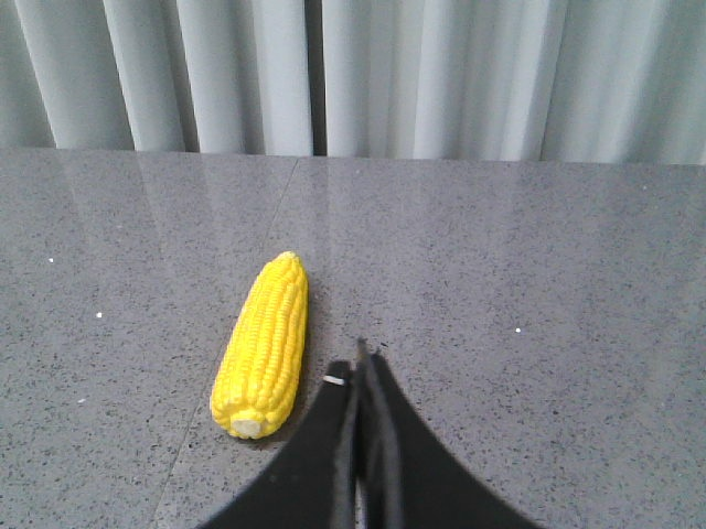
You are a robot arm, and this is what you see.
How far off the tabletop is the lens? 28.4 cm
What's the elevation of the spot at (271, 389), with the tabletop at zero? 3.9 cm
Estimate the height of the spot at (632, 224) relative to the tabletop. 0.0 cm
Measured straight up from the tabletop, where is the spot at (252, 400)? 3.8 cm
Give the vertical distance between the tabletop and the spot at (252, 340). 4.6 cm
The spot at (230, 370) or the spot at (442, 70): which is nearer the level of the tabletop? The spot at (230, 370)
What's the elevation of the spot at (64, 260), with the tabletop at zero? 0.0 cm
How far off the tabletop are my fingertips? 19.4 cm
